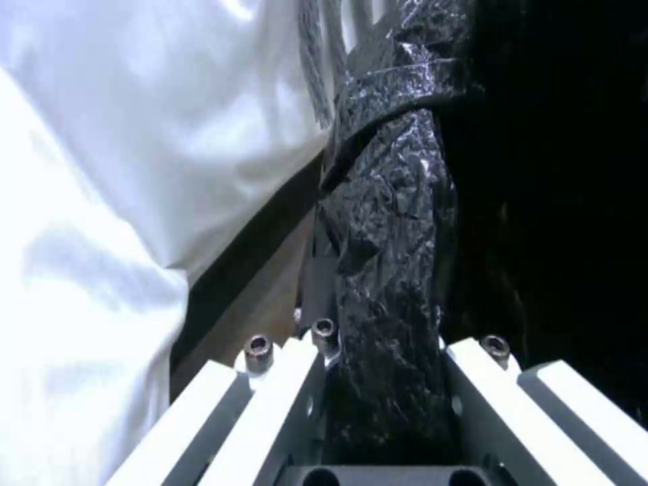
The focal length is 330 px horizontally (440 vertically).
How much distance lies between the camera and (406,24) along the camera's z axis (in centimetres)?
13.7

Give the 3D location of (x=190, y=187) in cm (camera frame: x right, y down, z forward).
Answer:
(-9.7, -3.1, 23.7)

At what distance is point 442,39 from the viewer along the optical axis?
0.136 metres

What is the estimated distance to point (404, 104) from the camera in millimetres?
123

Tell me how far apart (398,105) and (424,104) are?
1.0cm

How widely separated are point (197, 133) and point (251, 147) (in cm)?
4.3

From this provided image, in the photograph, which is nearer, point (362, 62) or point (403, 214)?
point (403, 214)

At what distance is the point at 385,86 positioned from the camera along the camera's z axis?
0.128 meters

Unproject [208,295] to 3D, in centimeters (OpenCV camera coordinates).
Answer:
(-12.7, 4.1, 36.1)

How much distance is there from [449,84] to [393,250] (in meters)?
0.065

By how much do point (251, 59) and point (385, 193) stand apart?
0.171 meters

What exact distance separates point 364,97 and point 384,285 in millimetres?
61

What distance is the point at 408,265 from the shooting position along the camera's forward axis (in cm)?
9.9

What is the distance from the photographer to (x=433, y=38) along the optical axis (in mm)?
136

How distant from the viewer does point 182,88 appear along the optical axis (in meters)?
0.213

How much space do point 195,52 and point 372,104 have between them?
141 mm

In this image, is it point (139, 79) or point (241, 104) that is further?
point (241, 104)

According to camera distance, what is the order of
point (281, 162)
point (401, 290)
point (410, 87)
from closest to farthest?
point (401, 290)
point (410, 87)
point (281, 162)

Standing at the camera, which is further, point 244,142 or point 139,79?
point 244,142

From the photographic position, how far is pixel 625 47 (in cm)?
14.4

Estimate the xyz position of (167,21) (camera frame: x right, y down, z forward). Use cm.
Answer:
(-9.4, -10.0, 19.6)

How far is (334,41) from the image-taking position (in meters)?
0.281

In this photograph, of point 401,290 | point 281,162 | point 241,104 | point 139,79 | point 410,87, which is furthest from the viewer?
point 281,162
